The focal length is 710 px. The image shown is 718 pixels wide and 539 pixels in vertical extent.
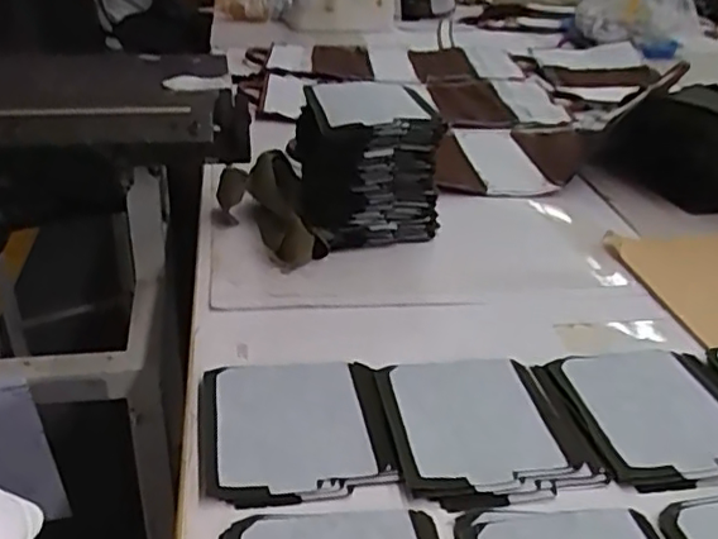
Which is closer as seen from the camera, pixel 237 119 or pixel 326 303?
pixel 326 303

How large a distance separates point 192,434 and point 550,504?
0.825 feet

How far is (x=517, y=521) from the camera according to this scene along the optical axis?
0.463 metres

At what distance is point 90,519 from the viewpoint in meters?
0.813

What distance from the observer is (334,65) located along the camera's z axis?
130.5cm

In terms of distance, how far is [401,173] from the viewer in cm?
74.8

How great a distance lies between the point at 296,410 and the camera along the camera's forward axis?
54.0 cm

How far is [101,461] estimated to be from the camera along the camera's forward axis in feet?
2.619

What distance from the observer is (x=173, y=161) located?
751mm

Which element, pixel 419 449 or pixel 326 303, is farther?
pixel 326 303

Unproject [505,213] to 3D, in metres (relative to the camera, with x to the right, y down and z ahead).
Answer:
(0.185, -0.071, 0.911)

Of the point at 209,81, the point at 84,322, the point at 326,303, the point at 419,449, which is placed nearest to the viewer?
the point at 419,449

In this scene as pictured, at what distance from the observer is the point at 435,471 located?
485 mm

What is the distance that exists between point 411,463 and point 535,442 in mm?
91

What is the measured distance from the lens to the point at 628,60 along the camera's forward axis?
153.6 centimetres

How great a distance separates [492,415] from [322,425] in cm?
12.7

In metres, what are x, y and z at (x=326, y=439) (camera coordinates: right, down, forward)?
(-0.023, 0.122, 0.510)

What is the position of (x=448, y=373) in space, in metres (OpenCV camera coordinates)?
(0.073, 0.085, 0.587)

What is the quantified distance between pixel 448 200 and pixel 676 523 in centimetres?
49.0

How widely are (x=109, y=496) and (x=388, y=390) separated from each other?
420 mm

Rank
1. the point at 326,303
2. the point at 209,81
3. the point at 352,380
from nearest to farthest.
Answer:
1. the point at 352,380
2. the point at 326,303
3. the point at 209,81

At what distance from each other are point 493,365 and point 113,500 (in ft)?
1.576

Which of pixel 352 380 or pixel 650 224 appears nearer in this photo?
pixel 352 380
